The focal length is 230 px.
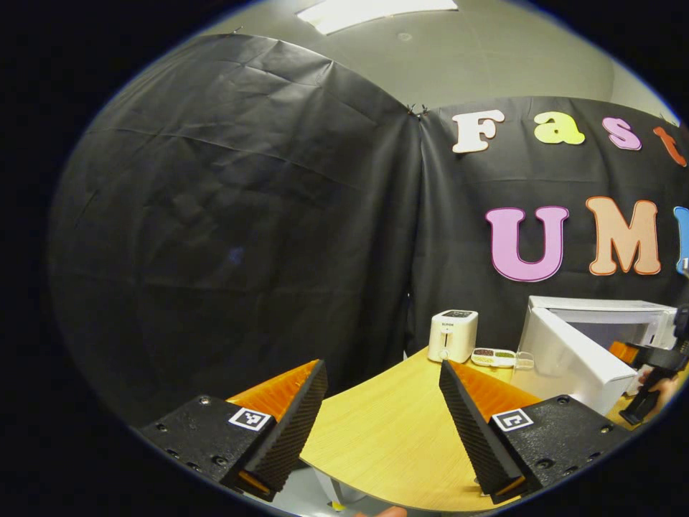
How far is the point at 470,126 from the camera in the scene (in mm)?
792

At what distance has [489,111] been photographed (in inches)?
28.16

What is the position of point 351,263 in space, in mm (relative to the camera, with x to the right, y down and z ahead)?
(19, 18, 669)

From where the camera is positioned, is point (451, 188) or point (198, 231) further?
point (451, 188)

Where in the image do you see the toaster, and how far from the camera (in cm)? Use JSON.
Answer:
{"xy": [452, 335], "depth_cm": 52.5}

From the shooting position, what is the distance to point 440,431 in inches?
9.88

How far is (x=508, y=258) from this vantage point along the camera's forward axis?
637 mm

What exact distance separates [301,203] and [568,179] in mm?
887

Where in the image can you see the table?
(384, 438)

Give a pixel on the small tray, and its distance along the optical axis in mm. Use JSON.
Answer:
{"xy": [493, 357], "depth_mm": 529}

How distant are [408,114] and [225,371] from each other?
1408 mm

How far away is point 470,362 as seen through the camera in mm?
536

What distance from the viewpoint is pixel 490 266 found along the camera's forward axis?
0.688 meters

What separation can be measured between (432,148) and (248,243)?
940 mm

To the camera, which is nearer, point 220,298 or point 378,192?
point 220,298

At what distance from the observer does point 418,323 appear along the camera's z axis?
2.682 ft

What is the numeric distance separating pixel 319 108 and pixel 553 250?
36.50 inches

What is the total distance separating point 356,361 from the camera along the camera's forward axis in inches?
26.07

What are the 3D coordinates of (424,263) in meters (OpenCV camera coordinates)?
(0.305, 0.023, 0.839)

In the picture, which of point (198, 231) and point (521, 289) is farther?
point (521, 289)
